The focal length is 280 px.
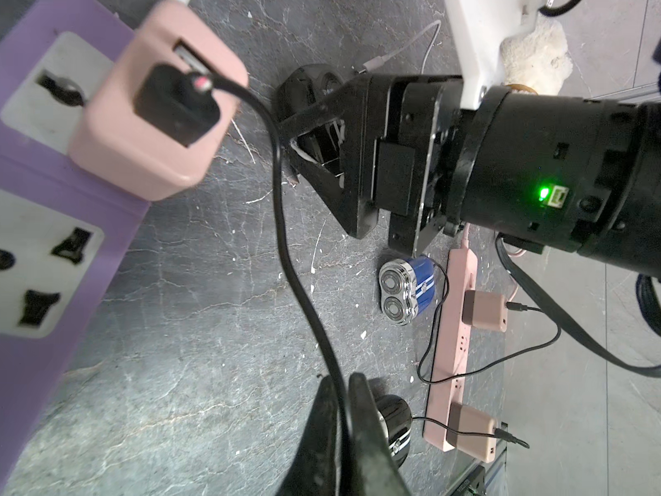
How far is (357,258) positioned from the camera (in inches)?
9.37

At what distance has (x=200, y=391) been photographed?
0.149 m

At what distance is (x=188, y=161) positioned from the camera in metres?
0.070

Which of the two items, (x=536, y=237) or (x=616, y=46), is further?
(x=616, y=46)

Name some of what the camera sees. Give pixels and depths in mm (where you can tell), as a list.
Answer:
- black USB plug (174, 107): 55 mm
- thin black cable (281, 242)
- pink adapter (154, 142): 65 mm
- purple power strip (32, 266): 84 mm

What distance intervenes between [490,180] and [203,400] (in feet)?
0.552

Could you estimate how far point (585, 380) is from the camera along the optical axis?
57.8 cm

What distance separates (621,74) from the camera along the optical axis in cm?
55.4

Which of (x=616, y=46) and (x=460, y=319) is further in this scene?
(x=616, y=46)

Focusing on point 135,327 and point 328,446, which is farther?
point 135,327

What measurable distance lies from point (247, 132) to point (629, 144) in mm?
167

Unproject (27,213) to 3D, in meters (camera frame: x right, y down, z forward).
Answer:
(-0.086, -0.009, 0.083)

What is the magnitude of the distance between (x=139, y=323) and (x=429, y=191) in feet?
0.451

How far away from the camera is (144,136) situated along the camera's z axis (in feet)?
0.209

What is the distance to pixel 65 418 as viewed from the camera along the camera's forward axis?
113mm

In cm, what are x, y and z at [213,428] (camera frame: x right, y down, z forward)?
(-6.2, 9.0, 15.4)

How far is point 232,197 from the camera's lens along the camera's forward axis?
0.515 ft

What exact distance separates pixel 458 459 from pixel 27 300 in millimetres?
522
